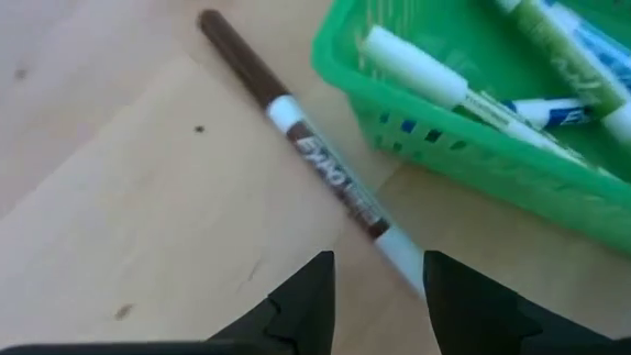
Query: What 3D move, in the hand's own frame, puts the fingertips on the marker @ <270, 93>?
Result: 1.5 inches to the left; 1.9 inches up; 1.6 inches forward.
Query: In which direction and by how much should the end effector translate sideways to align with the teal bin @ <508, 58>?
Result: 2.2 inches to the right.
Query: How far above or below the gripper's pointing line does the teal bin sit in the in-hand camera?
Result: 2.4 inches up.
